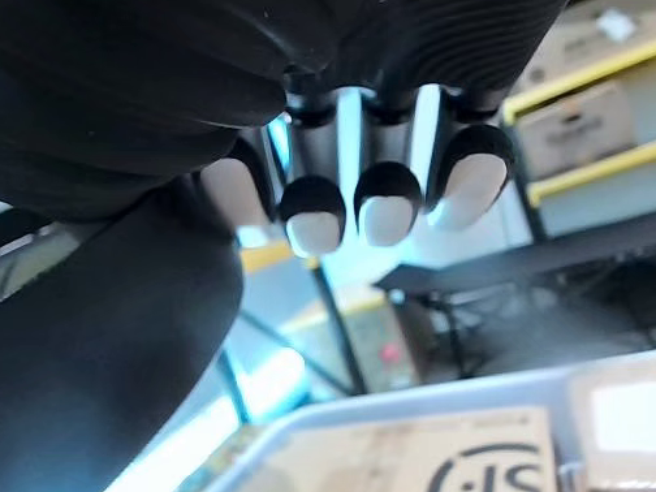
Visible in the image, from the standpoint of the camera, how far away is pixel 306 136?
0.349 ft

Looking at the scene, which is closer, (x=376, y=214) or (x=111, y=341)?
(x=111, y=341)

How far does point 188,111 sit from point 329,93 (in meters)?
0.05

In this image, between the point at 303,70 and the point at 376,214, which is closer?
the point at 303,70

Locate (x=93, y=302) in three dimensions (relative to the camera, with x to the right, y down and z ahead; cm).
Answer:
(-4.7, 1.1, 7.8)

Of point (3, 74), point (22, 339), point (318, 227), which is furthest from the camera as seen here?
point (318, 227)

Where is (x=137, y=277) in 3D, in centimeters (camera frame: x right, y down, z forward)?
(-4.1, 0.7, 8.4)

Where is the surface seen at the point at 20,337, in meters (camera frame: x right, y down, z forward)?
(-0.057, 0.017, 0.072)

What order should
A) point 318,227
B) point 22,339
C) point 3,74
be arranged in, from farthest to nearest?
1. point 318,227
2. point 22,339
3. point 3,74

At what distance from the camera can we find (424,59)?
79mm

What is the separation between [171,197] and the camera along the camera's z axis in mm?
94

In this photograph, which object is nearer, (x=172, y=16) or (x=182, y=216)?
(x=172, y=16)

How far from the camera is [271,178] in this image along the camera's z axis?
10.7cm

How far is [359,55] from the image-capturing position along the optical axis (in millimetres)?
78

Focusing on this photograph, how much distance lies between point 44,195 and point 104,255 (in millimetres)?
16

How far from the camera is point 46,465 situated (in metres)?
0.08

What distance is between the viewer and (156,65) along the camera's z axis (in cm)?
5.1

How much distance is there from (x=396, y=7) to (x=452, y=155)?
0.145 feet

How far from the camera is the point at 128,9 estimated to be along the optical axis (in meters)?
0.05

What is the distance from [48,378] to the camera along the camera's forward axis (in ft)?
0.25

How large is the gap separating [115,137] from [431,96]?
73 millimetres

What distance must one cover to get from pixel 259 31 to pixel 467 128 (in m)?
0.06
